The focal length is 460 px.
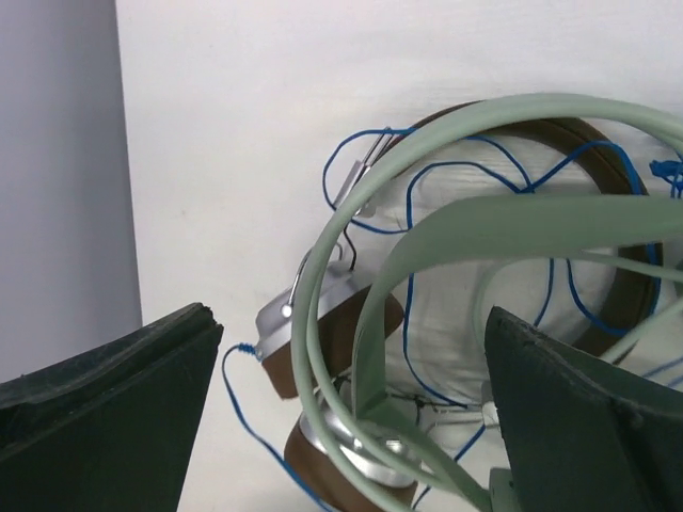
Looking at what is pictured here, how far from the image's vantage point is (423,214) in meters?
0.249

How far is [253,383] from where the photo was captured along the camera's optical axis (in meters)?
0.319

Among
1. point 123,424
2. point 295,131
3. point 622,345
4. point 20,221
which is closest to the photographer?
point 123,424

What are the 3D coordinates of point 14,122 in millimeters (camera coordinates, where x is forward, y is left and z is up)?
(286, 197, 81)

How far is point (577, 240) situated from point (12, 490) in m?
0.153

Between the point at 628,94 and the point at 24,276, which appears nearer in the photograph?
the point at 628,94

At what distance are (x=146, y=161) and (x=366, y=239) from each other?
0.542 feet

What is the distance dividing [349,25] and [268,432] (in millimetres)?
264

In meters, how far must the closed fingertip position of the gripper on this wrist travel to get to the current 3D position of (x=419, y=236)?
0.040

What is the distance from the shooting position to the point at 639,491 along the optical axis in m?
0.060

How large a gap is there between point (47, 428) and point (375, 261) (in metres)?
0.204

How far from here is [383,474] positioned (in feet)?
0.718

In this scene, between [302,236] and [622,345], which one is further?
[302,236]

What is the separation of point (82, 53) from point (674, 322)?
0.391 metres

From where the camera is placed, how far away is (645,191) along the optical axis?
193mm

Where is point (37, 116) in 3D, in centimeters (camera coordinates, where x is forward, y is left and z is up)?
(29.9, 19.1, 8.8)

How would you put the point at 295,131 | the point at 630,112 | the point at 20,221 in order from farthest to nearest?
the point at 20,221 → the point at 295,131 → the point at 630,112

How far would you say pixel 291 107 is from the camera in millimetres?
271

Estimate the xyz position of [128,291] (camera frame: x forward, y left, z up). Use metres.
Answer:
(0.362, 0.164, -0.028)

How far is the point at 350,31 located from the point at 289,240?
0.124 meters

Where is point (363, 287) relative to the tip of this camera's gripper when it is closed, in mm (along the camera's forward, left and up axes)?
(71, -9, 4)

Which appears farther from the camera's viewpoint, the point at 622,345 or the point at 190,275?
the point at 190,275

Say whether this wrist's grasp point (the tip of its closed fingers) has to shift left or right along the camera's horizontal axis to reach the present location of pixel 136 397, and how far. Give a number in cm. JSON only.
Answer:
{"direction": "left", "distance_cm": 4.5}

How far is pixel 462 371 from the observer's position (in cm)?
25.8

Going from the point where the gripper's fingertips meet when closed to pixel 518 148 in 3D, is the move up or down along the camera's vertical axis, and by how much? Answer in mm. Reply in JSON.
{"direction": "up", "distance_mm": 71}

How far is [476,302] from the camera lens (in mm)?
246

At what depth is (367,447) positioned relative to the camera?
213 mm
